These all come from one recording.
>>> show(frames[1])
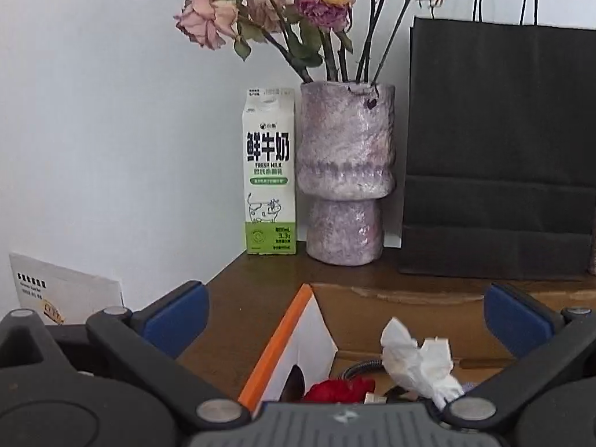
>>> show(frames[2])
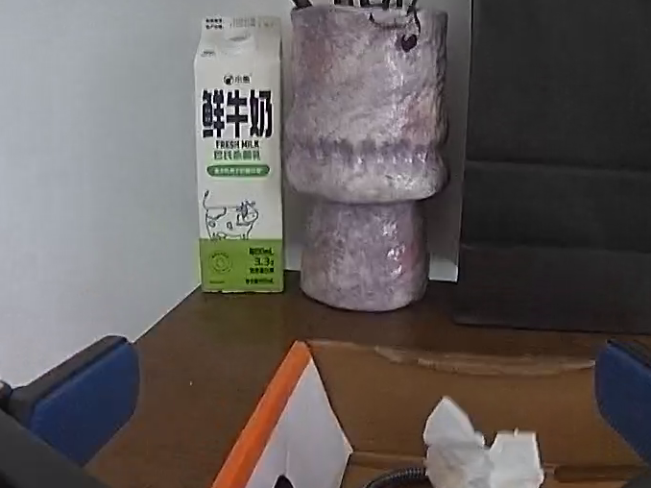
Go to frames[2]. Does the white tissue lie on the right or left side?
right
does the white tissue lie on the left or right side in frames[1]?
right
